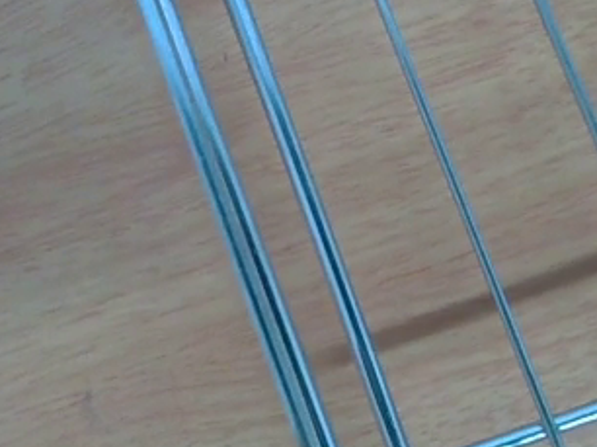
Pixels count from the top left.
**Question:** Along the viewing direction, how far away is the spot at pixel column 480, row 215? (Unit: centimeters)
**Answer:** 17.9cm

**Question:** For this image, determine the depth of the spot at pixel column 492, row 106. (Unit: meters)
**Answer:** 0.181m

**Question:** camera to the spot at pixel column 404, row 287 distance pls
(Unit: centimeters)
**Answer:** 17.7cm

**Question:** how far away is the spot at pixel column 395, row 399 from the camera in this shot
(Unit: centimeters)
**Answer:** 17.5cm

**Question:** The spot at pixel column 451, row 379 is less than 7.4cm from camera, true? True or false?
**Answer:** false

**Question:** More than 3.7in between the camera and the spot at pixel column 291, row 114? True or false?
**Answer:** true

